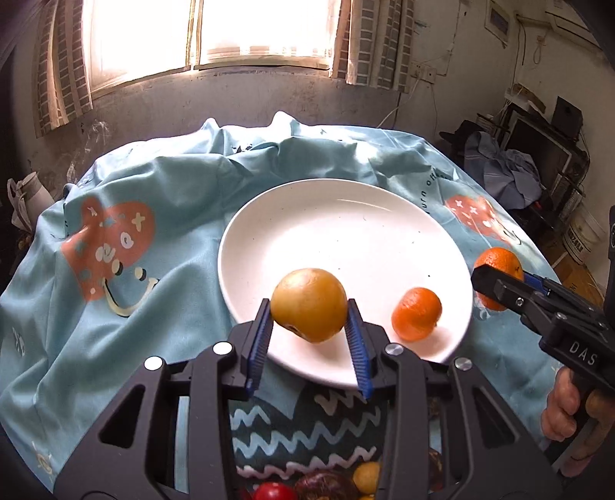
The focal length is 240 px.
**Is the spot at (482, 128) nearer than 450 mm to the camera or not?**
no

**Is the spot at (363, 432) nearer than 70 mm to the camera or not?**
no

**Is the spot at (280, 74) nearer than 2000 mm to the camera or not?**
yes

